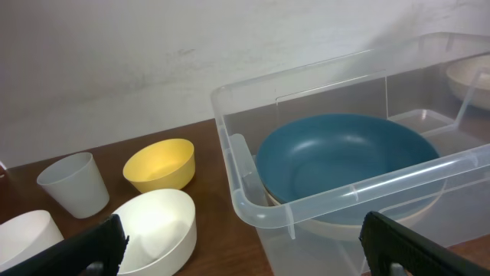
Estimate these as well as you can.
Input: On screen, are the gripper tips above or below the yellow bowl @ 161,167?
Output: Below.
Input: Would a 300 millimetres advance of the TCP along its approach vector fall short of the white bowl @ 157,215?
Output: No.
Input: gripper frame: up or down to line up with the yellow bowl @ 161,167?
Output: Down.
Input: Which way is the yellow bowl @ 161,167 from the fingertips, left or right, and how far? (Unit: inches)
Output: Left: 6.0 inches.
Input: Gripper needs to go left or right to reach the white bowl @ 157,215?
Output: Left.
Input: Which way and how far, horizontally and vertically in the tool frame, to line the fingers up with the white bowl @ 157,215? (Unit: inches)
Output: Left: 4.8 inches, down: 6.7 inches.
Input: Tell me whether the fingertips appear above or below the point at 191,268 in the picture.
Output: Above.
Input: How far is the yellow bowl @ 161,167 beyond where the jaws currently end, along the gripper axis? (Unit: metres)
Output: ~0.307 metres.
